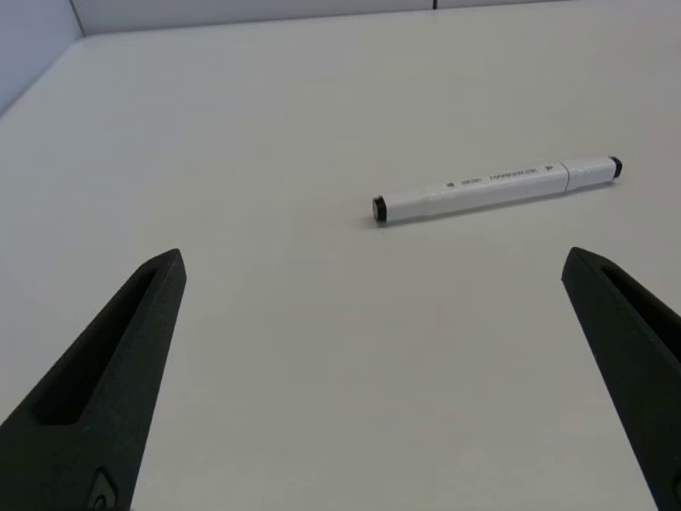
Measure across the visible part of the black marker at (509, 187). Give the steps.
True size ≈ 15.6 cm
Endpoints: (372, 212), (622, 167)
Size in the image = sqrt((622 - 372)^2 + (212 - 167)^2) = 254 px
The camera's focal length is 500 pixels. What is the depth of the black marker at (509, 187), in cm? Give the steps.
Depth = focal length * true size / size in the image = 500 * 15.6 / 254 = 30.7 cm
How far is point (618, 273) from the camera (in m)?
0.10
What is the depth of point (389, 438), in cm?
19.4
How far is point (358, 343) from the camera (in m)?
0.23
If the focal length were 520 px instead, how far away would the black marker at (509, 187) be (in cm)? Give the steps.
Depth = focal length * true size / size in the image = 520 * 15.6 / 254 = 31.9 cm
